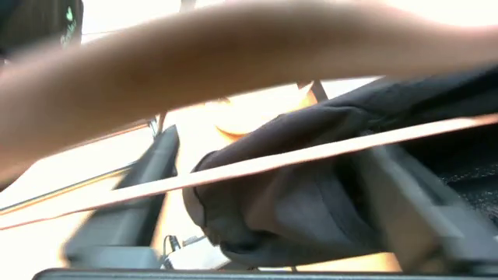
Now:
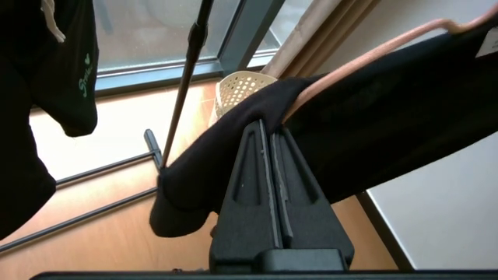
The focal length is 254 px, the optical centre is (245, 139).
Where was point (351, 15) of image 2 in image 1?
out of view
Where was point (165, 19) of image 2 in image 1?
out of view
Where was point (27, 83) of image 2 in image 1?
out of view
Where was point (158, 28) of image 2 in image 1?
out of view
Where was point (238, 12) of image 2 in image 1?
out of view
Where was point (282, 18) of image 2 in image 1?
out of view
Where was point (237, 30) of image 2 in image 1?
out of view
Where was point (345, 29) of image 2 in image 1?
out of view
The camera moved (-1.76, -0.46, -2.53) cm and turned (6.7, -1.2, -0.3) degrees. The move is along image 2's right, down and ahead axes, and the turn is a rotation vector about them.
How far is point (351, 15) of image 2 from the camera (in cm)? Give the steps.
Same point in image 1: out of view, so can't triangulate
Depth by eye: about 105.2 cm
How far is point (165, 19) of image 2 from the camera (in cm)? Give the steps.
Same point in image 1: out of view, so can't triangulate
Depth by eye: about 115.0 cm
